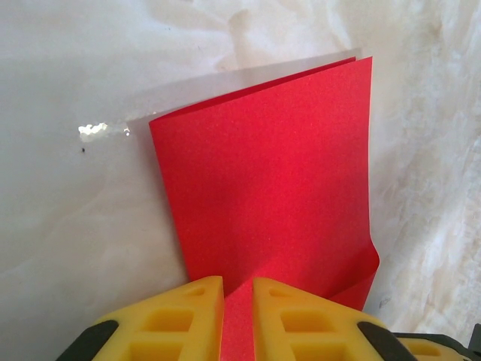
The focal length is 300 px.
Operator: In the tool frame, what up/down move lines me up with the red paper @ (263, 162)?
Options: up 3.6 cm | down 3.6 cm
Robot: up 3.6 cm
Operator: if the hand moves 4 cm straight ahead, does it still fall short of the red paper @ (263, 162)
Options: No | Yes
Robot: No
